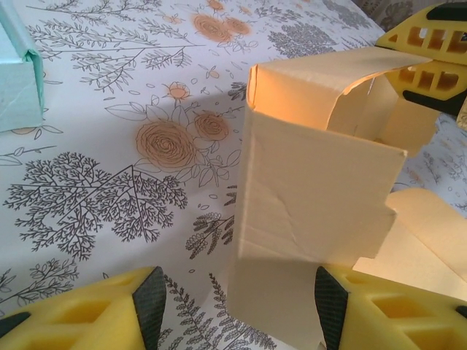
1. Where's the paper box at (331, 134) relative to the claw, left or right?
right
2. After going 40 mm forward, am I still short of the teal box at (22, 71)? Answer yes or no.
yes
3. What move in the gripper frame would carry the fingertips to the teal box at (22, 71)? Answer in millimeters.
left by 99, then up by 59, then forward by 65
